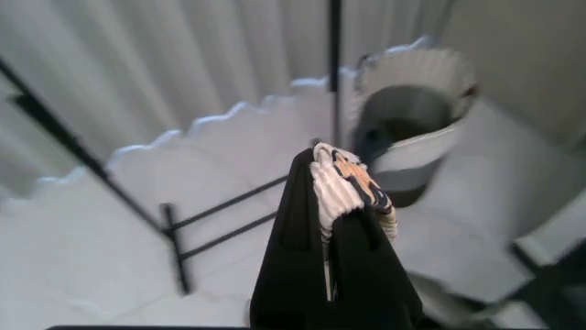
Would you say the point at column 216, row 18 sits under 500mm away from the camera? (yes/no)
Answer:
No
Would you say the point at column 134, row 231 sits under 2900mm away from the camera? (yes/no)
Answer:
Yes
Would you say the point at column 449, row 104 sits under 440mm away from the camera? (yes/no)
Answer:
No
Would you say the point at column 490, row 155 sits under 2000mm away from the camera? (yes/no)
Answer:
Yes
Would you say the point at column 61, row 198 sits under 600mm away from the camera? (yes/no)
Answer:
No
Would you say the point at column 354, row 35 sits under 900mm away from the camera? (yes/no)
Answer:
No
